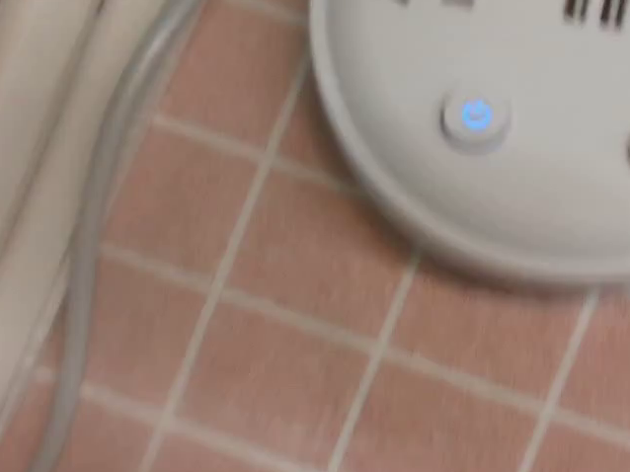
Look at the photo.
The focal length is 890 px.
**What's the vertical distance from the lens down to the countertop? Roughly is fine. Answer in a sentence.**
It's 24 cm up.

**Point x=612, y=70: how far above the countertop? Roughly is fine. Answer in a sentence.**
Its height is 3 cm.

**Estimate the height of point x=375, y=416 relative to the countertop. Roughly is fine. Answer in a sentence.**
It's 0 cm up.

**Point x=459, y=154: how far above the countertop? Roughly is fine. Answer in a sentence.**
It's 3 cm up.

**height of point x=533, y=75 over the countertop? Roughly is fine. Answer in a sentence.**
Its height is 3 cm.

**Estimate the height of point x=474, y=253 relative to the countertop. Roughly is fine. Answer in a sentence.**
It's 2 cm up.

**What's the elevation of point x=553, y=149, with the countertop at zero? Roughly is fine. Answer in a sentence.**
Its height is 3 cm.

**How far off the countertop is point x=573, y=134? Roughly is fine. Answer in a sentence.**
It's 3 cm up.

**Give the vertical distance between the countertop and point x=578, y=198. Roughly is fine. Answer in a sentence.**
It's 3 cm up.

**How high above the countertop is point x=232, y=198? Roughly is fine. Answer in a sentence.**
It's 0 cm up.

